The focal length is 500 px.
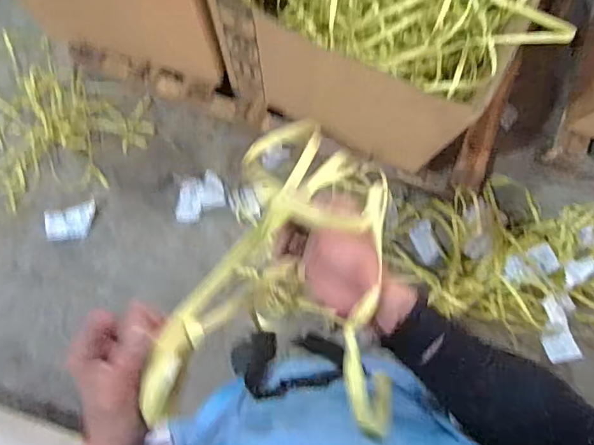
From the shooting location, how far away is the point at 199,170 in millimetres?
1573

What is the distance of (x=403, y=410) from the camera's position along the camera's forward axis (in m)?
0.49

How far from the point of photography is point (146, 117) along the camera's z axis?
1.58 metres

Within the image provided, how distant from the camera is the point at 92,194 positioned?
158.0 cm

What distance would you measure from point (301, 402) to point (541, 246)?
1.23m

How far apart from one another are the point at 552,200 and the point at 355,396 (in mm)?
1442

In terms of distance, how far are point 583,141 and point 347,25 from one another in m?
0.89

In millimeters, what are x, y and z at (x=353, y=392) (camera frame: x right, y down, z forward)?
(43, 127, 383)

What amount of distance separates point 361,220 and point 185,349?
17.9 centimetres

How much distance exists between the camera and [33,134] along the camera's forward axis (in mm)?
1576

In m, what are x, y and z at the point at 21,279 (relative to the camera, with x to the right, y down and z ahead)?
(-0.847, 0.170, 1.543)

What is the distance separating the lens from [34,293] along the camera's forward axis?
5.061ft

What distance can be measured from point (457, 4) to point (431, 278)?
2.371 feet

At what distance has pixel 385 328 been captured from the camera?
43.1 centimetres

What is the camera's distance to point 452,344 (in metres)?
0.46

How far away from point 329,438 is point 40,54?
1700 millimetres

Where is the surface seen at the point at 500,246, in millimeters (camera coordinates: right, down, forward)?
(608, 66, 1486)

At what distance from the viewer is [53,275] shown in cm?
155.6
